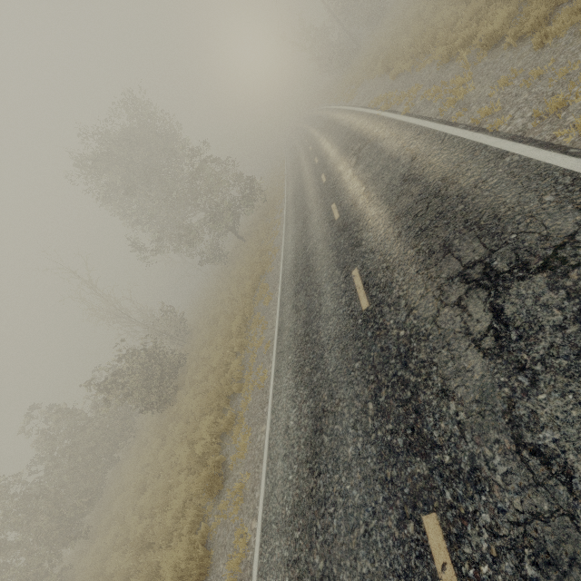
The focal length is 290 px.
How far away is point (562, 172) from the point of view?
3977mm

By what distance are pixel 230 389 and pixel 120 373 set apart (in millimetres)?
11469

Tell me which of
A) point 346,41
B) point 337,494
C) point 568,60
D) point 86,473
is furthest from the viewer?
point 346,41

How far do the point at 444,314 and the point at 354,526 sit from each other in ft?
10.0

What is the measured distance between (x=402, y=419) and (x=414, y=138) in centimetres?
792

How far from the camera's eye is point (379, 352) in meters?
4.91

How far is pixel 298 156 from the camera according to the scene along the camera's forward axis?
1095 inches

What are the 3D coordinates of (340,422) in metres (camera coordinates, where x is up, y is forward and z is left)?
(-2.21, 4.85, -0.84)

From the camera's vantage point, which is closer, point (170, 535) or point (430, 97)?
point (170, 535)

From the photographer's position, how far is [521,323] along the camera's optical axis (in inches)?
131

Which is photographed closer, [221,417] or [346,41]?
[221,417]

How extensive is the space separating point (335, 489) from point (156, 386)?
51.1ft

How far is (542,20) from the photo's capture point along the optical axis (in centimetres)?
607

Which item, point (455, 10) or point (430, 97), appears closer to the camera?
point (430, 97)

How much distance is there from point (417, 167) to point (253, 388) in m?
7.82

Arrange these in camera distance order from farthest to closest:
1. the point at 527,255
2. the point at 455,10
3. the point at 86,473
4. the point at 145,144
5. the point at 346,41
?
the point at 346,41 → the point at 145,144 → the point at 86,473 → the point at 455,10 → the point at 527,255

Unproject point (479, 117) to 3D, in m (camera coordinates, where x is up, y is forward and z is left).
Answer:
(3.87, 6.51, -4.24)

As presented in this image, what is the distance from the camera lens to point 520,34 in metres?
6.92

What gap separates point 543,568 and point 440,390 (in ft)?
5.52

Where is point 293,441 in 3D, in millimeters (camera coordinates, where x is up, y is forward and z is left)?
(-2980, 5727, -63)

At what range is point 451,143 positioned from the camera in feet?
21.8

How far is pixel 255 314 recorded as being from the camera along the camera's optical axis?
1330cm

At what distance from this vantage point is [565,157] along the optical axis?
4070 millimetres
